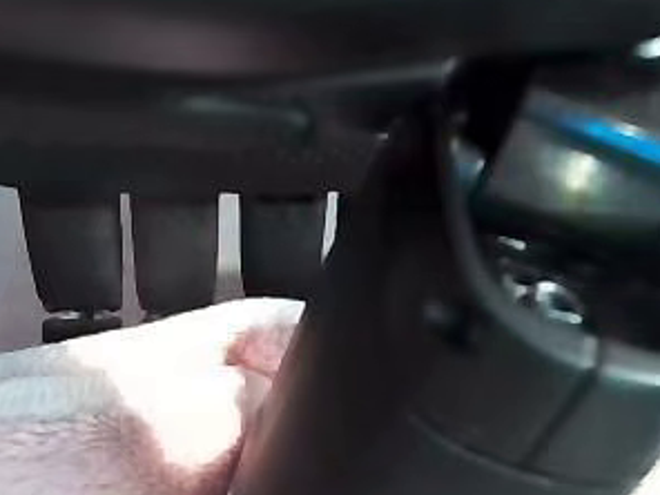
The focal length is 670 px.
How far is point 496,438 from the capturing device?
2.21 inches

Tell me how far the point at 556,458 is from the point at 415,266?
2.0cm

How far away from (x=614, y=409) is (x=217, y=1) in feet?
0.137

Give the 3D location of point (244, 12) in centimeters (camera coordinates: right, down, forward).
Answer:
(-0.6, -1.5, 4.8)

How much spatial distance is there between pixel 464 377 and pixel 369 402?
1.0 cm

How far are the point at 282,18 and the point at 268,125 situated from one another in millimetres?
14

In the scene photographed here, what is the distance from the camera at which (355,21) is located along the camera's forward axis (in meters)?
0.050

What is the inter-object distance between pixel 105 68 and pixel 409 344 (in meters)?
0.032

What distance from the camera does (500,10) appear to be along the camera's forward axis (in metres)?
0.050

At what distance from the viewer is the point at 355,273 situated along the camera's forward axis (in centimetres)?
6.4

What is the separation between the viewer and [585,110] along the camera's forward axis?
0.177ft

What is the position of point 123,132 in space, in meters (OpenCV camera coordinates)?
(-0.019, -0.010, 0.062)

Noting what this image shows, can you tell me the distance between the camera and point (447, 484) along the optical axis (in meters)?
0.060

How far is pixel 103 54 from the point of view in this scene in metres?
0.050

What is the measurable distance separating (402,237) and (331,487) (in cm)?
2.7

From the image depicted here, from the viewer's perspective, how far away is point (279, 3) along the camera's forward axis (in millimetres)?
48

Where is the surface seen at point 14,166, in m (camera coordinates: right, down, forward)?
(-0.036, -0.009, 0.076)

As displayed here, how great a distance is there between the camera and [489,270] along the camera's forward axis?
5.4cm
